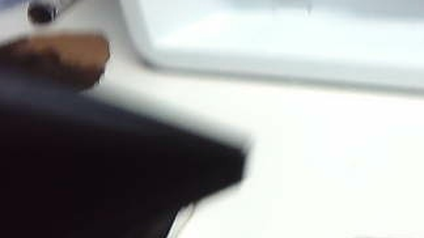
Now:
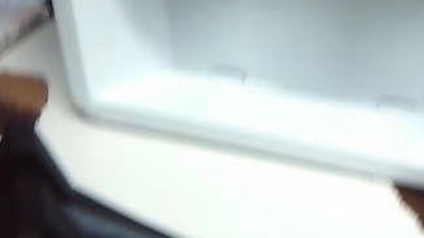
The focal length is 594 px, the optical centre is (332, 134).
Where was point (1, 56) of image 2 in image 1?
[59, 19]
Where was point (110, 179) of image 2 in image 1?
hidden
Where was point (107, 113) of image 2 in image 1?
[171, 59]
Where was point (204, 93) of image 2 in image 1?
[269, 28]
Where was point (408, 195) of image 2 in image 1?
out of view
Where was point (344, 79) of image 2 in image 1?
out of view
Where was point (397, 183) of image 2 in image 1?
out of view
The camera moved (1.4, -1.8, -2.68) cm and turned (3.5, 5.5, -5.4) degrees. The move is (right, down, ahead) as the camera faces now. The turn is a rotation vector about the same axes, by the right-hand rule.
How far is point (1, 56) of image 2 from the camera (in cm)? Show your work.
Same point in image 1: (59, 19)
Lens distortion: small
Corrected for the turn = (59, 19) rotated by (-3.5, -5.5, 5.4) degrees = (1, 23)
Shift in y = 23 - 56 = -33 px
Pixels from centre = 23 - 134 = -111 px
Depth = (focal length * move down - pixels from centre * move ahead) / shift = (594 * (-1.8) - (-111) * (-2.68)) / (-33) = (-1069.2 - 297.48) / (-33) = -1366.68 / (-33) = 41.4 cm
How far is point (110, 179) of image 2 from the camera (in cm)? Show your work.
Same point in image 1: hidden, so can't triangulate
Depth by eye ≈ 29.8 cm
